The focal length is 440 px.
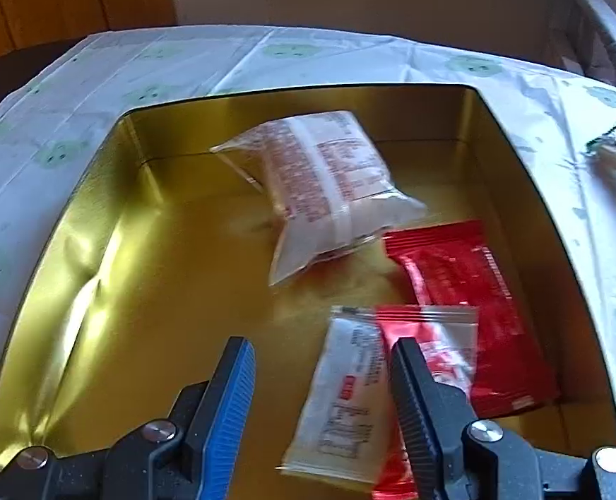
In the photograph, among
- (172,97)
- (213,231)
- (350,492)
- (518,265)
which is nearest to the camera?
(350,492)

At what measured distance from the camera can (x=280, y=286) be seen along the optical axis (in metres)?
0.26

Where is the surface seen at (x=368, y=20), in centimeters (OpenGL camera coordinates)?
(20.2, 77.8, -132.3)

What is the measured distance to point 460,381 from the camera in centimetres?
17.8

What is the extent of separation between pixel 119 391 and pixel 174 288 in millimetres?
74

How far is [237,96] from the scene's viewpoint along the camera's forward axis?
0.30m

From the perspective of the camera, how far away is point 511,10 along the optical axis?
1.09m

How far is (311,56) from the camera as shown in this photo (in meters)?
0.45

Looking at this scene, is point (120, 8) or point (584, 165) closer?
point (584, 165)

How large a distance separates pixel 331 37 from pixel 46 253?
0.41m

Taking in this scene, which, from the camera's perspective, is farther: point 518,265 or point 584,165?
point 584,165

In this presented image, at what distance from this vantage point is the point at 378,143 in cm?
32.8

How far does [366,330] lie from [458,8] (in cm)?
132.0

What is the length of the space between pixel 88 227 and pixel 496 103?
1.190 feet

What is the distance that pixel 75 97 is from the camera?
1.512 feet

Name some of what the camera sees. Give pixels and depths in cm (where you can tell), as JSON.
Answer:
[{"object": "red-and-white packet", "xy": [366, 395], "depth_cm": 19.1}, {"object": "red packet", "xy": [465, 296]}, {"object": "gold tin", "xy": [62, 304], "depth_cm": 23.3}]

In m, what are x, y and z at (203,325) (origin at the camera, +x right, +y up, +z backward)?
(-0.060, -0.044, -0.242)

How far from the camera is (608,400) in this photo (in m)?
0.14
